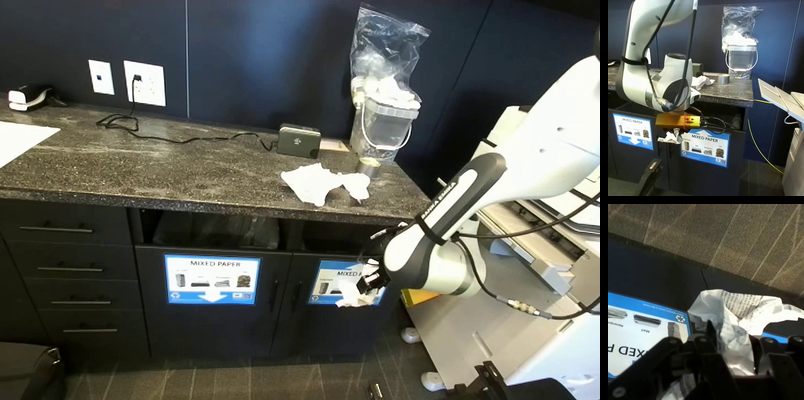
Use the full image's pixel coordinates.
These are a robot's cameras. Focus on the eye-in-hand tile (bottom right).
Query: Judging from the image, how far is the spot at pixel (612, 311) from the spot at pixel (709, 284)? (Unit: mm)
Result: Roughly 402 mm.
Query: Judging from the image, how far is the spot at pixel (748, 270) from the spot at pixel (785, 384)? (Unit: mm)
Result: Roughly 925 mm.
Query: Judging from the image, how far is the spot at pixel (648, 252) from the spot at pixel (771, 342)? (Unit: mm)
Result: Roughly 711 mm.
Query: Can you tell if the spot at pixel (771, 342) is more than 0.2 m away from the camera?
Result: No
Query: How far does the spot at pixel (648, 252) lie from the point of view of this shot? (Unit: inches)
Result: Somewhere near 29.6 in.
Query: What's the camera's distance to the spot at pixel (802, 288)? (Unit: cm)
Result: Maybe 108.4 cm.
